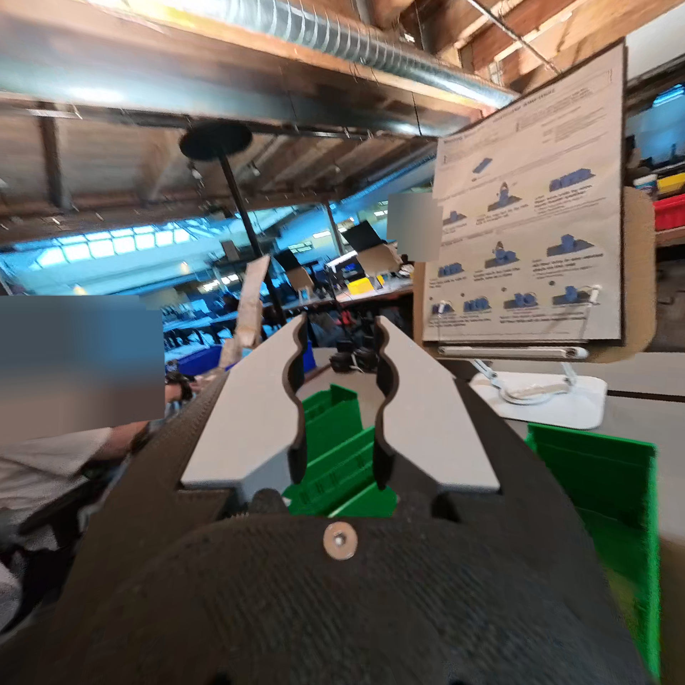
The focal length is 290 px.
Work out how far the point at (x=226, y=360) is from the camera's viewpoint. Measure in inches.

It's roughly 61.0 inches from the lens.

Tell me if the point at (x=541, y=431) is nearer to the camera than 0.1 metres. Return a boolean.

false

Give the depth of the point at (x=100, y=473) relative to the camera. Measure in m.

It's roughly 0.872 metres from the lens.

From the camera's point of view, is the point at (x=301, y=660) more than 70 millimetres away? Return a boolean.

false

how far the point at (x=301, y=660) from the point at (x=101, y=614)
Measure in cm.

About 3.1 centimetres apart.

